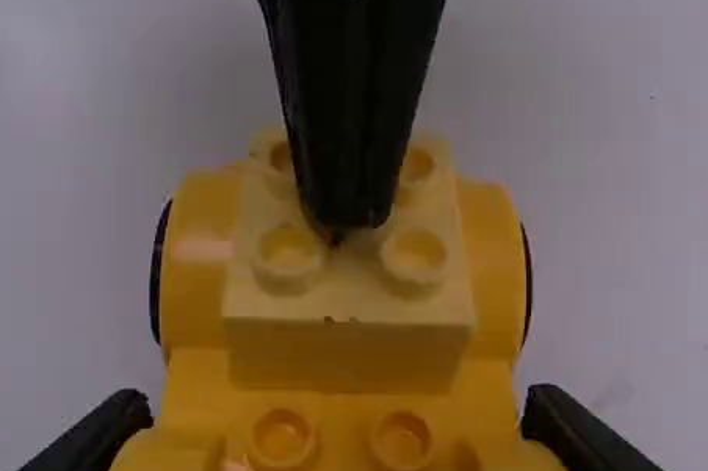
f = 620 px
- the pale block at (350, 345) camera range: 0.076 metres
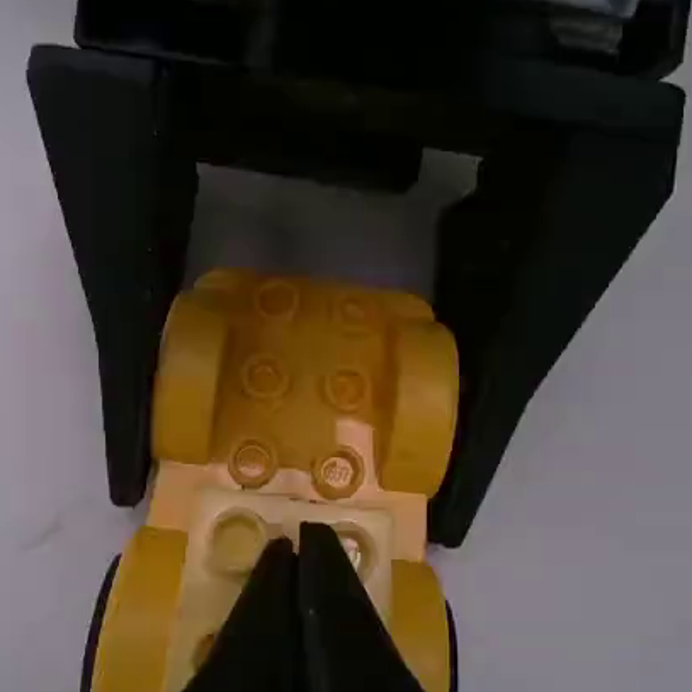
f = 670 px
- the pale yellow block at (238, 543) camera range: 0.107 metres
